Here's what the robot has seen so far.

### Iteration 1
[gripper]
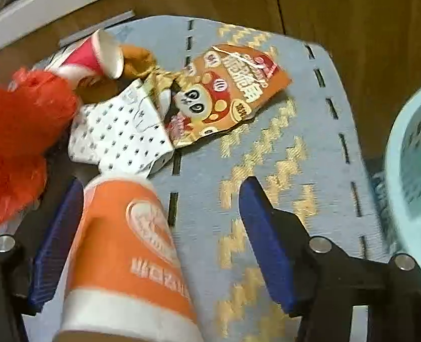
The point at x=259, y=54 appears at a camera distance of 10 inches.
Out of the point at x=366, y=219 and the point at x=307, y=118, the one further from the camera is the point at x=307, y=118.

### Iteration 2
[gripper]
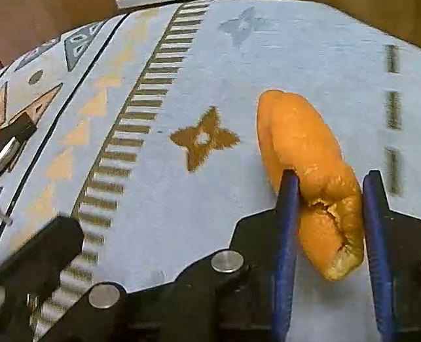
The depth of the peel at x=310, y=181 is 5 inches.
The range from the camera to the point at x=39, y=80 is 13 inches.
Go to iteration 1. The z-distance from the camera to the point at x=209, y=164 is 9 inches.
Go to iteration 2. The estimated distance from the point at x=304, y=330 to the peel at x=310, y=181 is 3 inches.
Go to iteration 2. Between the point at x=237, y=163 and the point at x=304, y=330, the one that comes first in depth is the point at x=304, y=330.
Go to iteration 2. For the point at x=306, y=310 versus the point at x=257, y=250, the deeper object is the point at x=306, y=310.
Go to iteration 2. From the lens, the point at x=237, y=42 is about 11 inches away.
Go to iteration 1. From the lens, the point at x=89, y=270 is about 4 inches away.
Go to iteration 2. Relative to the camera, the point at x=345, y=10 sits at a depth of 12 inches.
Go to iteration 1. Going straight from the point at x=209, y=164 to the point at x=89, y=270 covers 5 inches.
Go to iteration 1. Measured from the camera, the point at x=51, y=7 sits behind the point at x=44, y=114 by 7 inches.
